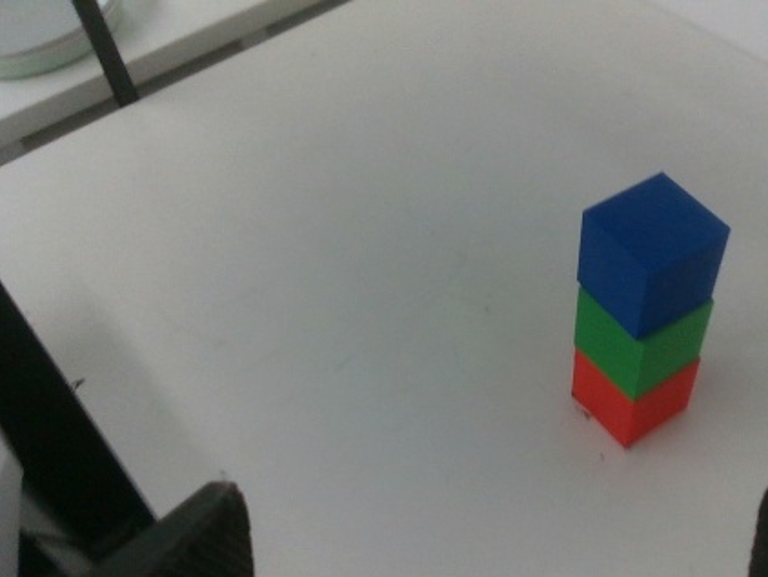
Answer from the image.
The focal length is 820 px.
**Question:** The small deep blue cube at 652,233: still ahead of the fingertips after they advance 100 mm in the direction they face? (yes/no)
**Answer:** Yes

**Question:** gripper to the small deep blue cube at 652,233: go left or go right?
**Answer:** right

